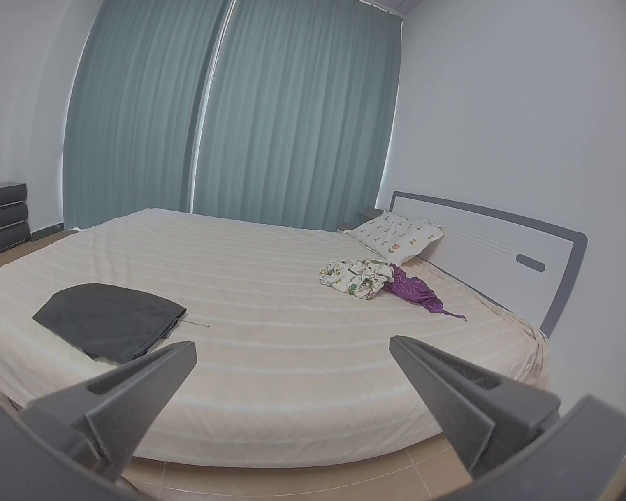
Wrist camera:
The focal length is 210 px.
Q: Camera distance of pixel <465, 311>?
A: 80.3 centimetres
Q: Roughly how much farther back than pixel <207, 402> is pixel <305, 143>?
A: 149.0 centimetres
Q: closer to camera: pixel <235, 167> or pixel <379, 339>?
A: pixel <379, 339>
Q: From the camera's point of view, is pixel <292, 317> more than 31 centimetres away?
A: yes
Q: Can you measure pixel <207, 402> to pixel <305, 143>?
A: 192.3 centimetres
